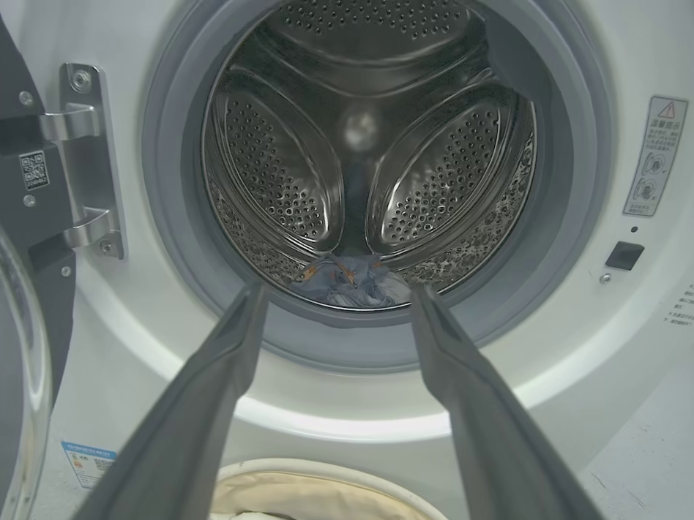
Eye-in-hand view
How far is the spot at (679, 129) located from the spot at (672, 221)?
A) 23 mm
B) 64 mm
C) 38 mm
B
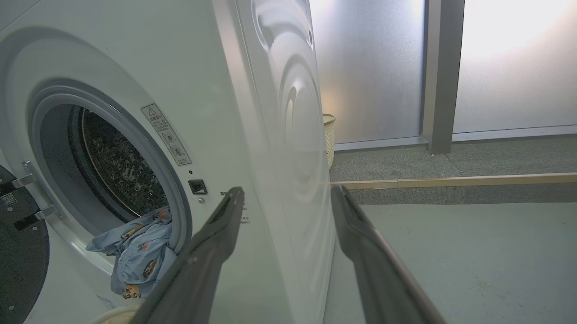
How far is the spot at (341, 29) located from the spot at (459, 195)?
A) 1683 mm
B) 899 mm
B
